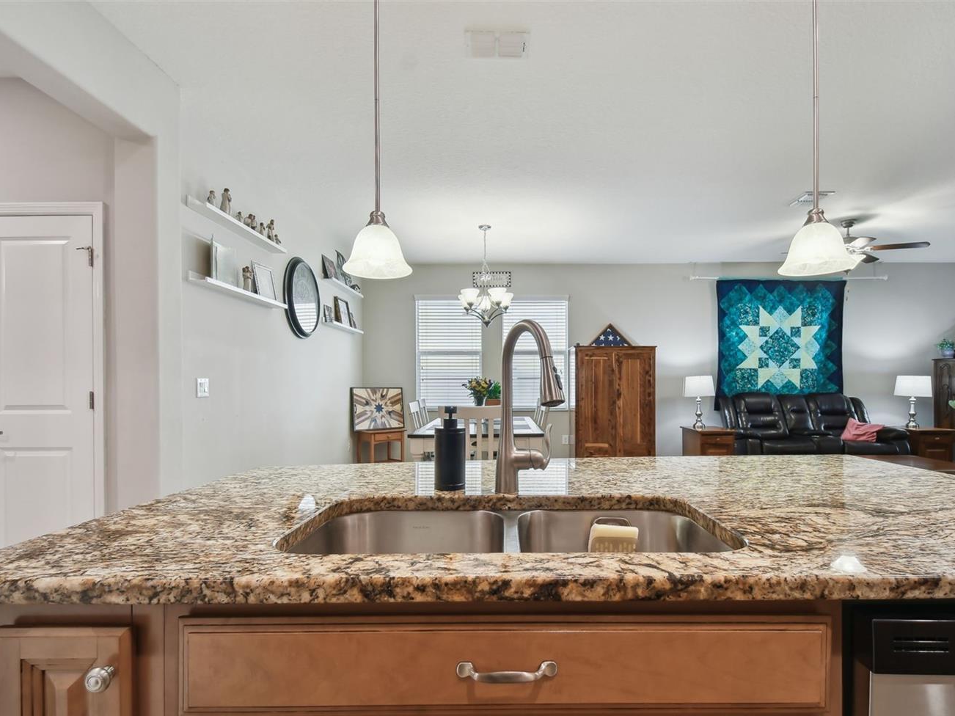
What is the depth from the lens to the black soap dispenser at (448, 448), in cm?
124.7
